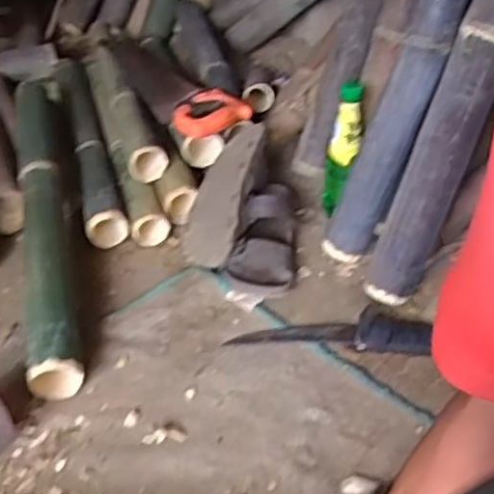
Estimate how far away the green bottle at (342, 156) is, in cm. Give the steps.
Edge pixels: (359, 80), (328, 217)
Physical size ~ 21.3 cm
Size in the image = sqrt((359 - 328)**2 + (217 - 80)**2) = 140 px
Focal length ~ 690 px
Depth = focal length * physical size / size in the image = 690 * 21.3 / 140 = 105.0 cm
